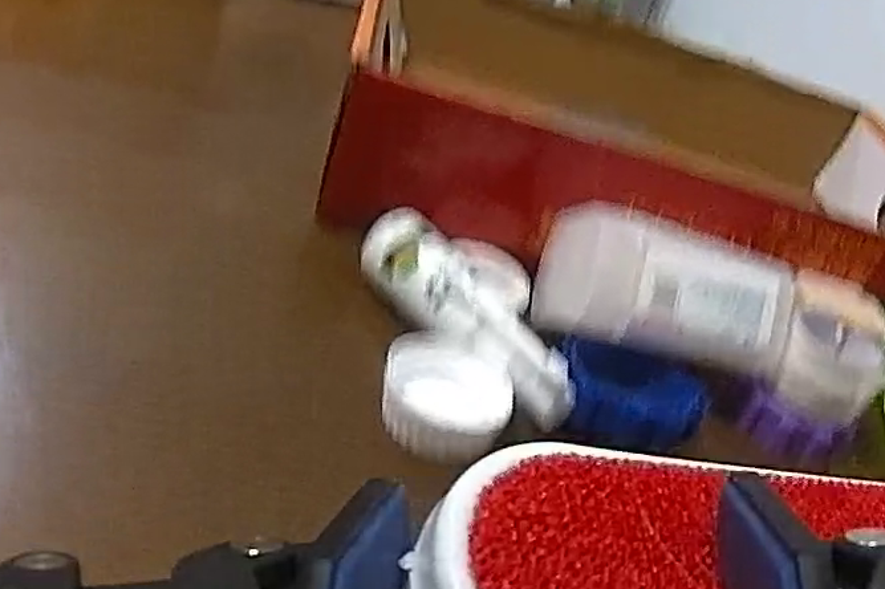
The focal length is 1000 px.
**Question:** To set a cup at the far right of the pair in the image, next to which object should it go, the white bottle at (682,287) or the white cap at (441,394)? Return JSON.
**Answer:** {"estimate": "the white bottle"}

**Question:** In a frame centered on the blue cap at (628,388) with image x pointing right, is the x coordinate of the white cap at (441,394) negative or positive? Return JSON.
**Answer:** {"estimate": "negative"}

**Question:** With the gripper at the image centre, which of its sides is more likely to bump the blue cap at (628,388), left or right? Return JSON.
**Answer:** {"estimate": "right"}

